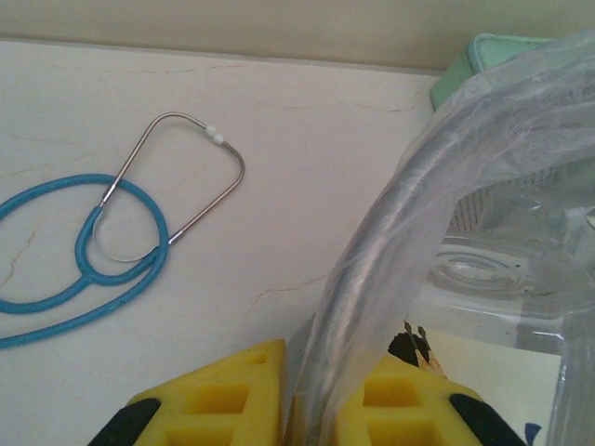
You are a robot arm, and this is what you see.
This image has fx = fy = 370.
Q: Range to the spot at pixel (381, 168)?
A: 43.8 cm
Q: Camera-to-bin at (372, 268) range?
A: 7.6 cm
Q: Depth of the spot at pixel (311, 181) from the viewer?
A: 40.8 cm
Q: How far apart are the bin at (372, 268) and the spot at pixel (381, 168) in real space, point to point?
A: 37.9 cm
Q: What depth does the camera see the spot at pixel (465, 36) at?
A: 50.3 cm
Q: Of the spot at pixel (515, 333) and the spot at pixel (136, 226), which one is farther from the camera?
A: the spot at pixel (136, 226)
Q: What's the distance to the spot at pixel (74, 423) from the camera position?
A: 27.7 cm
